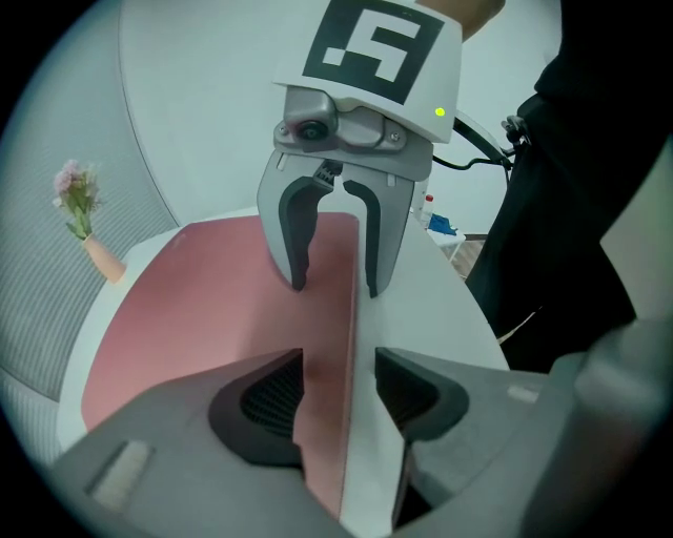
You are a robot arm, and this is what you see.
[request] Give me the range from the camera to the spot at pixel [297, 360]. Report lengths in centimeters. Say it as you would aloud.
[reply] Seven centimetres
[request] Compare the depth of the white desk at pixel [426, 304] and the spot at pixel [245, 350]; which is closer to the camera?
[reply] The spot at pixel [245, 350]
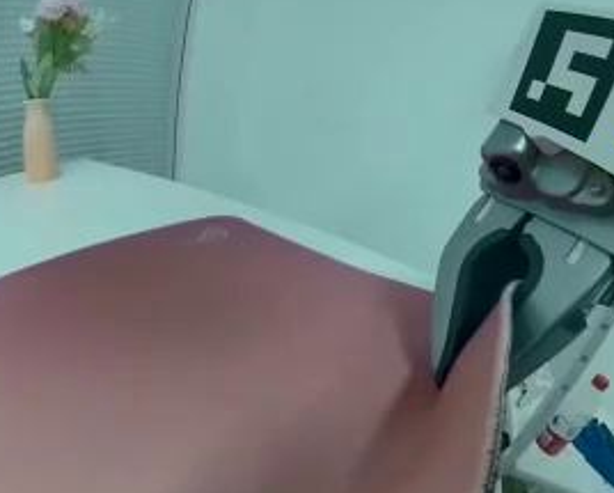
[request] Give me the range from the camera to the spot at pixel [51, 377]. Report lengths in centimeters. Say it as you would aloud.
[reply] Sixteen centimetres
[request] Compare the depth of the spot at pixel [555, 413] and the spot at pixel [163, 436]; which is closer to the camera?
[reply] The spot at pixel [163, 436]
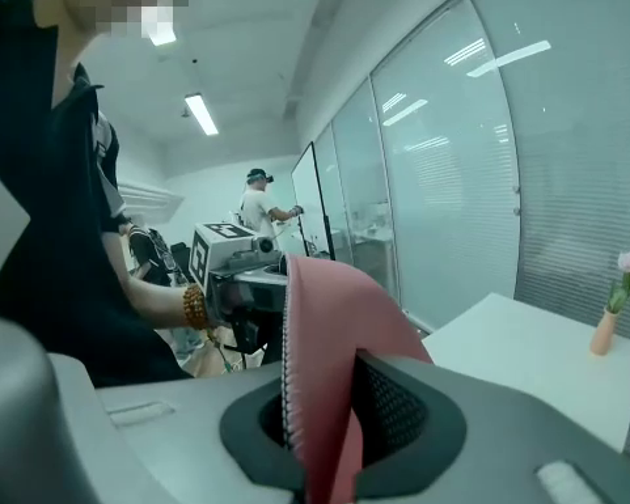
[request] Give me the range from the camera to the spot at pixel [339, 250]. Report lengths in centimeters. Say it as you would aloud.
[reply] Three hundred twenty-one centimetres
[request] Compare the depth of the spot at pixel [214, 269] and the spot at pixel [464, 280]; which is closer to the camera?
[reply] The spot at pixel [214, 269]
